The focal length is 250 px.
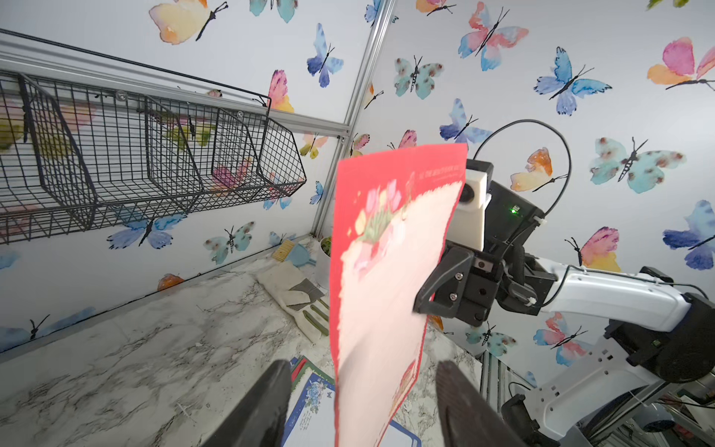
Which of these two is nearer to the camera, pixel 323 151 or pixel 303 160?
pixel 303 160

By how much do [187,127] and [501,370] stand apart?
3.243 ft

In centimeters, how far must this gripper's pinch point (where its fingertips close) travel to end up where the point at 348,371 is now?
1.0

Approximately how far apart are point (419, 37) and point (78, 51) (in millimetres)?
709

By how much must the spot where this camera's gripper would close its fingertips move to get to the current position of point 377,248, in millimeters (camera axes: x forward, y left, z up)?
(2, -7, 43)

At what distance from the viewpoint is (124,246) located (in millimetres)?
466

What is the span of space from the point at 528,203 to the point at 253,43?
0.530 m

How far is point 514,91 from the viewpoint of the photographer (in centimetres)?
62.9

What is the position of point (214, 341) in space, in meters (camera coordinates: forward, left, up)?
(0.512, 0.300, -0.218)

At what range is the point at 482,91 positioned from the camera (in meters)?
0.660

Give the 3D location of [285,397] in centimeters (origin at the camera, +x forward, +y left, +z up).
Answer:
(8.8, 2.7, -5.6)

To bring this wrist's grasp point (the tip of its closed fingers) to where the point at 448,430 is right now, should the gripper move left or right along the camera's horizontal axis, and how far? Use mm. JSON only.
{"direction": "right", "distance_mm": 28}

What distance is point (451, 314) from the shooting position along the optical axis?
0.226 metres

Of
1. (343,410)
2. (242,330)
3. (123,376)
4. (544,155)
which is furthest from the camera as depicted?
(544,155)

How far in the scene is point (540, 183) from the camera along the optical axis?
647 millimetres

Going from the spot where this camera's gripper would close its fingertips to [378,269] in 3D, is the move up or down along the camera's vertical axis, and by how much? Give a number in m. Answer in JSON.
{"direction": "up", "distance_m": 0.034}

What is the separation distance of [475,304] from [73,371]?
1.971ft

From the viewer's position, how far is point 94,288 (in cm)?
45.4

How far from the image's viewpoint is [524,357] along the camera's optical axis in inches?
30.30

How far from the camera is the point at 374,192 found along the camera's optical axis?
82mm

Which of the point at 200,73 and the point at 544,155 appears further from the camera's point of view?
the point at 544,155

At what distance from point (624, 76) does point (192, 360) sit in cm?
103.5

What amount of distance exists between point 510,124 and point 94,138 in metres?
0.826

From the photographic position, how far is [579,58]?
562mm

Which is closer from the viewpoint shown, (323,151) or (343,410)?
(343,410)

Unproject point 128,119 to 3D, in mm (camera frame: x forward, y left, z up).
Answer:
(360, 334, 147)

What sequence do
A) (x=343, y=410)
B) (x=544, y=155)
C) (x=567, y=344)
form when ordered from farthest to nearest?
(x=567, y=344) → (x=544, y=155) → (x=343, y=410)
